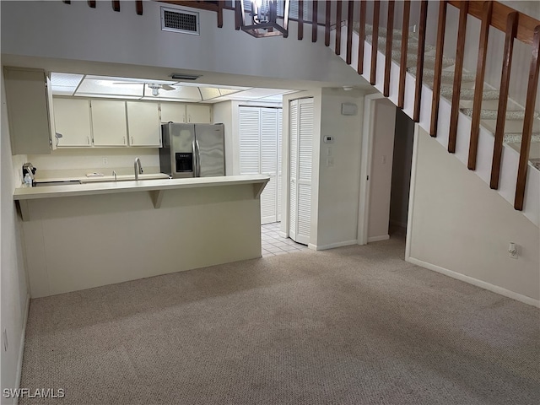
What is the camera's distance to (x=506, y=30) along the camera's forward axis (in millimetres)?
2076

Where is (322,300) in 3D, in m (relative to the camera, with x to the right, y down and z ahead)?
(0.48, 0.89, 3.24)

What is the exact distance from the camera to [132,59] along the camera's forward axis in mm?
2844

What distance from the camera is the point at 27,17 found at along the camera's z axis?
2490 mm

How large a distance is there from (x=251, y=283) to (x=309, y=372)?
4.87ft

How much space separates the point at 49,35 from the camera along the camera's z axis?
2.56 meters

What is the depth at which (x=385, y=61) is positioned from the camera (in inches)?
122

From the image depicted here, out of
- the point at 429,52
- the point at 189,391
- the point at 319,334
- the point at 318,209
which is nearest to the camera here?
the point at 189,391

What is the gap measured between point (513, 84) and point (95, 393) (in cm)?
402

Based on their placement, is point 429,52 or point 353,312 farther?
point 429,52

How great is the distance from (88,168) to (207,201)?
287cm

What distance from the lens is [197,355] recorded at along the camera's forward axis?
7.90ft

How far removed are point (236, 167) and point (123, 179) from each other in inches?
68.4

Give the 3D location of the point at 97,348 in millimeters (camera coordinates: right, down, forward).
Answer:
(-1194, 1008, 2488)

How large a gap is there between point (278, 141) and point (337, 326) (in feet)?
12.9

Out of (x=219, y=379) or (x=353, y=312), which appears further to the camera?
(x=353, y=312)

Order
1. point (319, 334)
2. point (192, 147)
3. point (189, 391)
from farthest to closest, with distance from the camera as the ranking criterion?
point (192, 147)
point (319, 334)
point (189, 391)

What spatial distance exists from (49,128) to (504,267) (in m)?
4.30

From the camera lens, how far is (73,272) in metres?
3.42

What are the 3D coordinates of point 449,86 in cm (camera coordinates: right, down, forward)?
(151, -98, 303)

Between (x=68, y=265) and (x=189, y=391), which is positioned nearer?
(x=189, y=391)

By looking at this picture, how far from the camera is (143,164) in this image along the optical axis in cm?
613

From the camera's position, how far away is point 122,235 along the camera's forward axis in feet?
11.9
